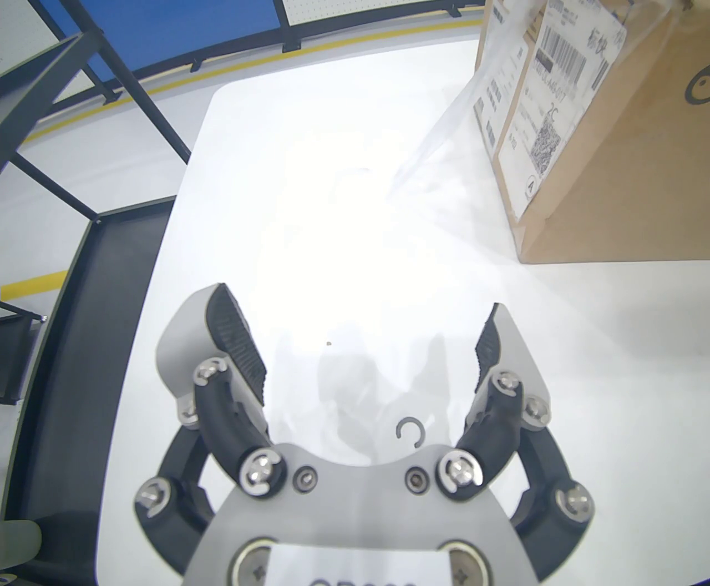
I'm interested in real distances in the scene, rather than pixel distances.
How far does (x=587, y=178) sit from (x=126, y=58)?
2940 millimetres

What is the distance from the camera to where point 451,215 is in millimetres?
236

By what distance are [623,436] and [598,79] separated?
197mm

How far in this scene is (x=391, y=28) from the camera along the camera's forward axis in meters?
1.799

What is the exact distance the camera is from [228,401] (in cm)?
7.5

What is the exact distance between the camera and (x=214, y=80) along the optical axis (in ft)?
5.842

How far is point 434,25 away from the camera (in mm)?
1755

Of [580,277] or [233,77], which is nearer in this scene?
[580,277]

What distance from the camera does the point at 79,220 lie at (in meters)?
1.269

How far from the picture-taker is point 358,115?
0.313 metres

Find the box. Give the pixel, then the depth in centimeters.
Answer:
(599, 139), 11.4 centimeters

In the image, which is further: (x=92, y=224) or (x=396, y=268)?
(x=92, y=224)

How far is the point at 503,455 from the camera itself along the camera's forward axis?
65 mm

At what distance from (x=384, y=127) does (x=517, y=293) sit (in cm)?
23.1

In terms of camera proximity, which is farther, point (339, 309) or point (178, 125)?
point (178, 125)

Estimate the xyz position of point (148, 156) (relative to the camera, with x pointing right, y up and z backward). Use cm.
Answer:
(-122.8, 79.0, -145.9)

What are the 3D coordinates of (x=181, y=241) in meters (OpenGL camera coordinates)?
(-0.183, 0.053, -0.265)

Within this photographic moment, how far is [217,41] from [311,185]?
244.4cm
